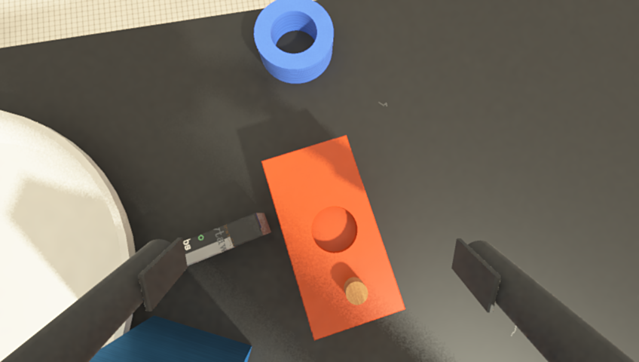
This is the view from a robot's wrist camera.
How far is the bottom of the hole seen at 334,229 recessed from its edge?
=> Approx. 0.3 inches.
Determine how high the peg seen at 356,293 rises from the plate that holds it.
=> Approx. 0.4 inches.
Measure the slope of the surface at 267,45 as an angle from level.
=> Approx. 0°.
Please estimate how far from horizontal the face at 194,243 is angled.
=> Approx. 0°.
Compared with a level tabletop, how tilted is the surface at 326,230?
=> Approx. 0°.
